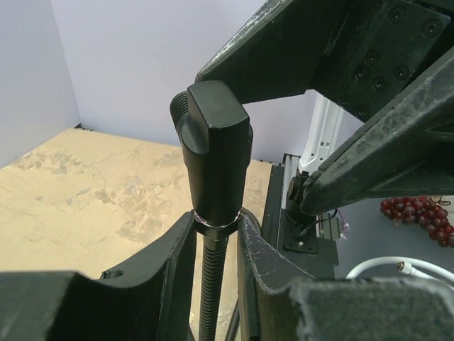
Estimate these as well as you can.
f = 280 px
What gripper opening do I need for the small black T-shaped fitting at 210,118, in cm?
~2.7 centimetres
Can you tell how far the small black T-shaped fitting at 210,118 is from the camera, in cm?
~9.2 centimetres
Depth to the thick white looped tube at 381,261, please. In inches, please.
~21.6 inches
